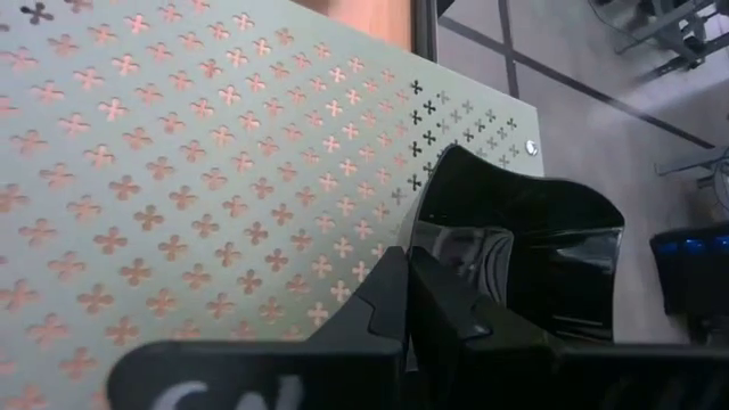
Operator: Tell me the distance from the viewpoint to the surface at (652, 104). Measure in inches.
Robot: 103.7 inches
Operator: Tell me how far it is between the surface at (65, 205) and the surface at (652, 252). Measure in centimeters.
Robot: 269.5 centimeters
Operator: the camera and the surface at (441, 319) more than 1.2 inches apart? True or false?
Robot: true
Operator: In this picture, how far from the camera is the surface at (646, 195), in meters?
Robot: 2.259 meters
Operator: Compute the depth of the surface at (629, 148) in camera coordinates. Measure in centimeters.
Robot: 230.8 centimeters
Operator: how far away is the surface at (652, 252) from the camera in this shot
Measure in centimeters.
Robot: 213.1 centimeters
